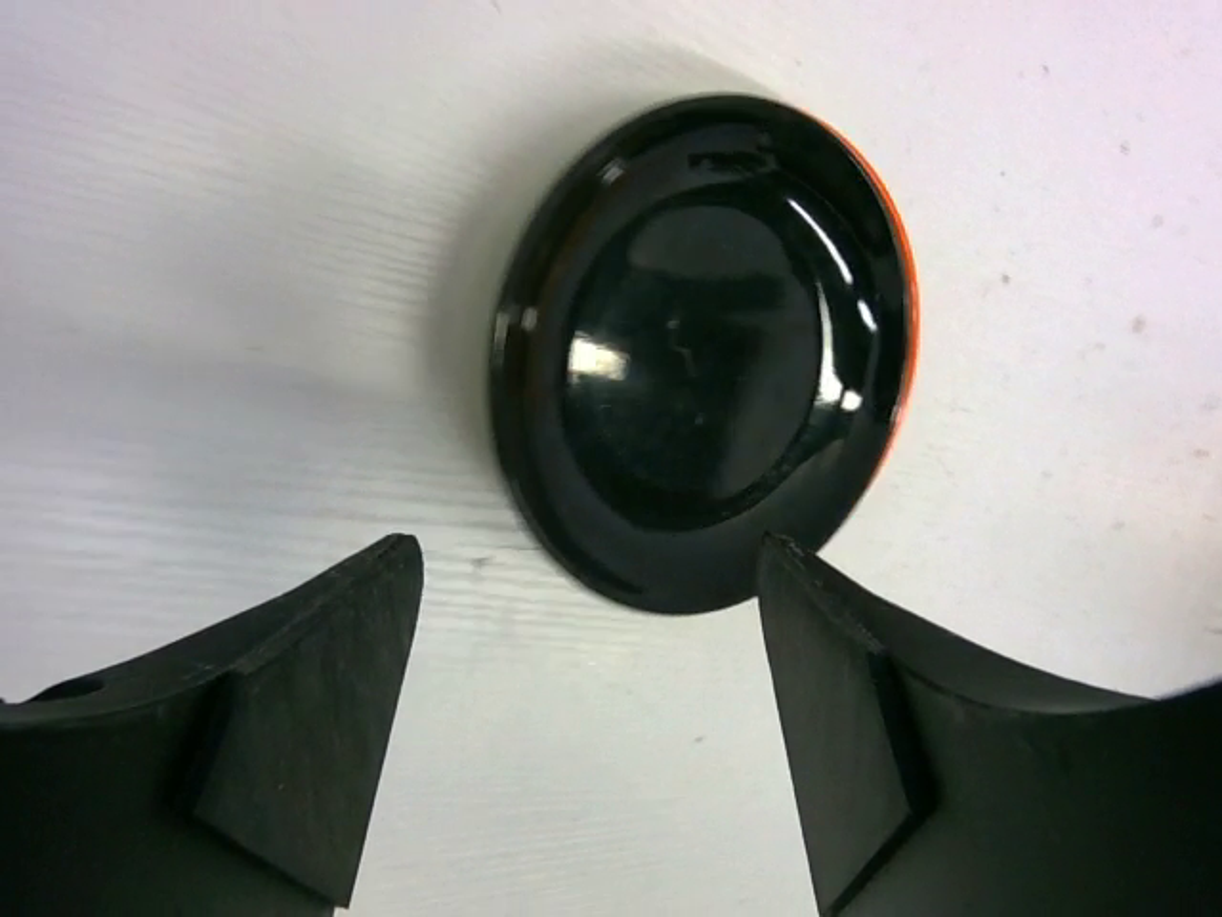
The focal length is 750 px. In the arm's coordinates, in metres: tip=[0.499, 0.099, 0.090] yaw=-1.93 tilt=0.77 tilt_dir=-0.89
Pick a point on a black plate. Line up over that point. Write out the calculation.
Black plate: at (707, 333)
Going straight down, the gripper lands at: (497, 481)
Error right in the image ~ 0.067 m
Error up in the image ~ 0.037 m
Image right, in the arm's axes = (cos(yaw), sin(yaw)) = (cos(-1.93), sin(-1.93)) = (-0.352, -0.936)
Image up, in the arm's axes = (-sin(yaw), cos(yaw)) = (0.936, -0.352)
Move = error right * image right + error up * image up = 0.067 * (-0.352, -0.936) + 0.037 * (0.936, -0.352) = (0.011, -0.076) m
New position = tip + move = (0.499, 0.099) + (0.011, -0.076) = (0.510, 0.023) m
Length of the move = sqrt(0.011**2 + (-0.076)**2) = 0.077 m
Already lined up (within 0.02 m)? 0.077 >= 0.02, so no
